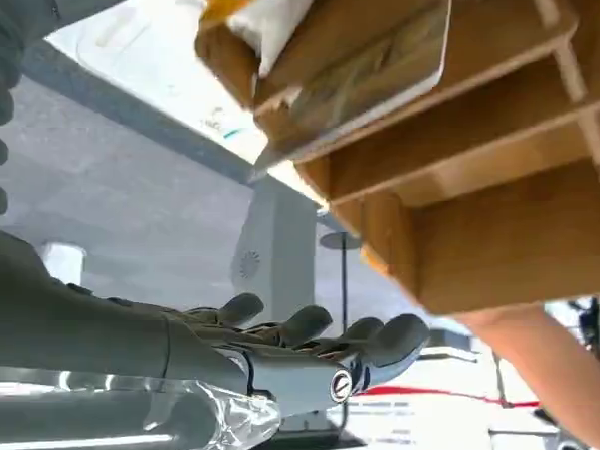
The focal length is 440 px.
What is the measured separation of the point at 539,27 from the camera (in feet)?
0.404

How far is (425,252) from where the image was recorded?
235 mm

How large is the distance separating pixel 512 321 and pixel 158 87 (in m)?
0.611

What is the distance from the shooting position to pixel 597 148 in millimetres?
141

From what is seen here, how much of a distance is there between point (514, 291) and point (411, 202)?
72 millimetres

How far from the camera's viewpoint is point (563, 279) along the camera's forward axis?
187 mm

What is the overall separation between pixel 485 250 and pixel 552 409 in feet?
1.941

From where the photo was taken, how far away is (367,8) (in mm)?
138

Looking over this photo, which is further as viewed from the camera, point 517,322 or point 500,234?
point 517,322

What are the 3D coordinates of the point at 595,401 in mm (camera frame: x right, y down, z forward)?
(429, 256, 627)

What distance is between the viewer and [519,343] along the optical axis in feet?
2.121

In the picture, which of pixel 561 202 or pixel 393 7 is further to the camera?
pixel 561 202

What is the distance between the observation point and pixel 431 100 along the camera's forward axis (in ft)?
0.469

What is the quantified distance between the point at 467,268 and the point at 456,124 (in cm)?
8.5

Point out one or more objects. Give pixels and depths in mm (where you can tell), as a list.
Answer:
- box (512, 214): 211 mm
- card (369, 75)

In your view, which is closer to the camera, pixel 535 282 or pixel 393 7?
pixel 393 7

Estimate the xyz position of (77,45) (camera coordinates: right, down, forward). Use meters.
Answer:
(-0.106, -0.086, 0.206)

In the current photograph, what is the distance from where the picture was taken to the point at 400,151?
175mm
